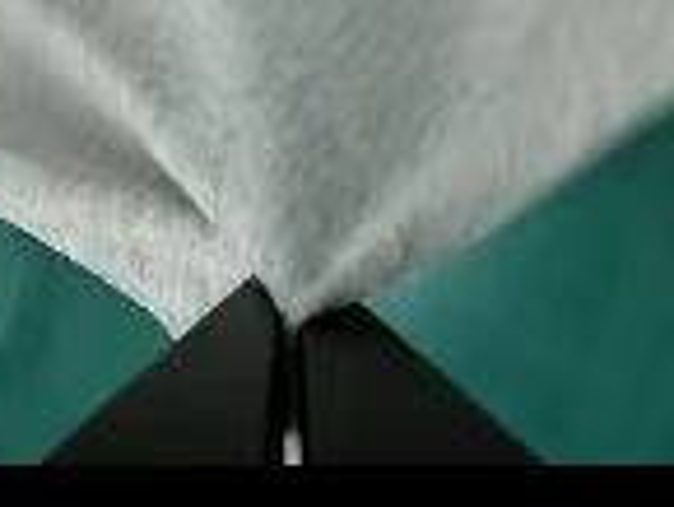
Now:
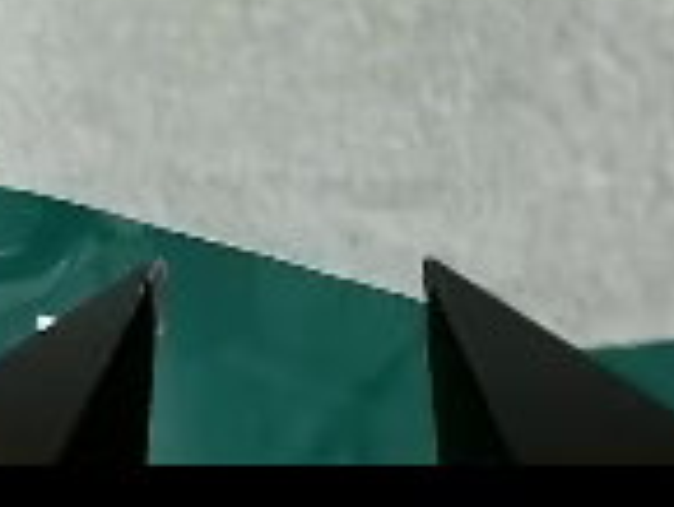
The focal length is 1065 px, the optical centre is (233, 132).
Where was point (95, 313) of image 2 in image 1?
on the gripper
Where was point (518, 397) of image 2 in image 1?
on the gripper
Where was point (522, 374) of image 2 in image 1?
on the gripper
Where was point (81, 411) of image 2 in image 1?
on the gripper
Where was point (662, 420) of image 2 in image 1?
on the gripper
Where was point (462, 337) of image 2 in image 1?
on the gripper
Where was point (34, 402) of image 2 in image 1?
on the gripper
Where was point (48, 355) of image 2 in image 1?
on the gripper
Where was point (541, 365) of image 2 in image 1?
on the gripper
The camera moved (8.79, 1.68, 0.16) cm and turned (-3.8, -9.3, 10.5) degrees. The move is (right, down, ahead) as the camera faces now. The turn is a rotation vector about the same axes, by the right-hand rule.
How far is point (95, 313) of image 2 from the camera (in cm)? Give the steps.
Match in image 1: it moves with the camera, so can't triangulate
Estimated depth ≈ 14.5 cm
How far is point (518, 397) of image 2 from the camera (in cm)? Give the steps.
Match in image 1: it moves with the camera, so can't triangulate
Estimated depth ≈ 11.8 cm
